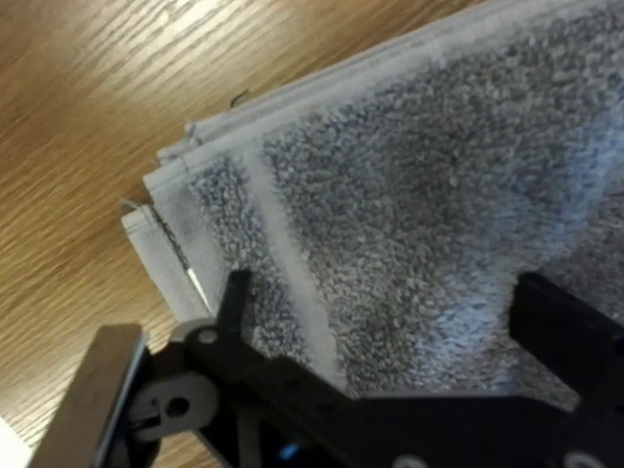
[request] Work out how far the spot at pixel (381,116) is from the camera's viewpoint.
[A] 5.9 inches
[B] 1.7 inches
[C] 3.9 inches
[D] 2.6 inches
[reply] A
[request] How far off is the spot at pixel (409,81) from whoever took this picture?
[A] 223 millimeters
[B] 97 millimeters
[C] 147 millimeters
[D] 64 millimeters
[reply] C
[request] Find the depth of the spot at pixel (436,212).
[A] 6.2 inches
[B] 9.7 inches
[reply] A
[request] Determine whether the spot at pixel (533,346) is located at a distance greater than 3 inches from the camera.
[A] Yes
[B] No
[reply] A
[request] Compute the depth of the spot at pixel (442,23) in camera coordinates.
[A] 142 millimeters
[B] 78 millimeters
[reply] A
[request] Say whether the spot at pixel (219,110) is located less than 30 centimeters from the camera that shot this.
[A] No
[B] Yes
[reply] B
